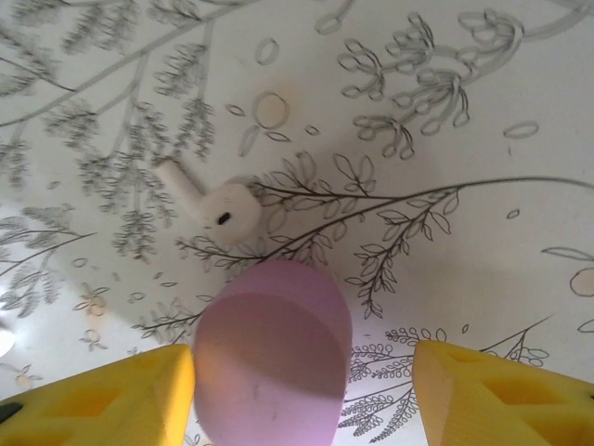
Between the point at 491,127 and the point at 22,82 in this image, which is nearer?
the point at 491,127

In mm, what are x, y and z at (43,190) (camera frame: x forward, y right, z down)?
(118, -84, -10)

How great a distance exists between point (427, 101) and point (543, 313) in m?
0.062

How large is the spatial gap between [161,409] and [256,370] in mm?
22

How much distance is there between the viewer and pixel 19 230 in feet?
0.414

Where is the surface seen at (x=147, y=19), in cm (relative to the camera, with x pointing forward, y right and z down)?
(9.2, -3.9, -5.2)

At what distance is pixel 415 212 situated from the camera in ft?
0.303

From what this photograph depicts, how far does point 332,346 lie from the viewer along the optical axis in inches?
3.32

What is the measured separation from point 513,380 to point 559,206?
4.2 centimetres

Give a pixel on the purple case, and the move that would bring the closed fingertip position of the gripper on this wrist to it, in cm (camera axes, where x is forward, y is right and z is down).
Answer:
(274,358), offset (-0.8, -0.7, -0.4)

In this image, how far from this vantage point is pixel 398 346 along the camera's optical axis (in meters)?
0.106

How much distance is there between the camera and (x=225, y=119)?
96 mm

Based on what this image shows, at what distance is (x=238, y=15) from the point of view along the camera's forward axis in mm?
87

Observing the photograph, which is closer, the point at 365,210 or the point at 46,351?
the point at 365,210

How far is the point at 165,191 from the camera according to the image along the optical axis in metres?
0.107

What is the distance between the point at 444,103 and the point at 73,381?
3.87 inches

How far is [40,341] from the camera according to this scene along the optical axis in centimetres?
14.3

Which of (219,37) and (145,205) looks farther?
(145,205)
